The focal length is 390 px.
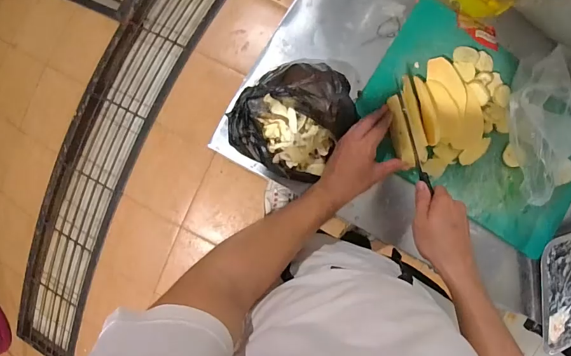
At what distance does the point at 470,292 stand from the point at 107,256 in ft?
4.662

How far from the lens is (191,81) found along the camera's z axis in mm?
1427

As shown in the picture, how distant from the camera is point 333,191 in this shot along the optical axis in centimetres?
53.6

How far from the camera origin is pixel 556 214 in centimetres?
60.6

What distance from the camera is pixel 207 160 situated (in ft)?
4.800

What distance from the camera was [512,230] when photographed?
2.000ft

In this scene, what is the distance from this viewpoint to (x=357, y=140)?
553 mm

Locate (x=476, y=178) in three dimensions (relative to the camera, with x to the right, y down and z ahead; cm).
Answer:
(32.1, -0.4, 61.0)

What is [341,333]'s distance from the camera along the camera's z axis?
31.1cm

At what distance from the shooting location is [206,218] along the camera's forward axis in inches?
58.91

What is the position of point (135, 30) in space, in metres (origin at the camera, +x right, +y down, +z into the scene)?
(-0.639, -0.612, 1.463)

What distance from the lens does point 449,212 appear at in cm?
48.3

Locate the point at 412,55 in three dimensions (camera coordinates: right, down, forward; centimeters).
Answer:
(20.1, -20.8, 60.1)

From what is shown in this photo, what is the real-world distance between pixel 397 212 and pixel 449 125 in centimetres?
19.3
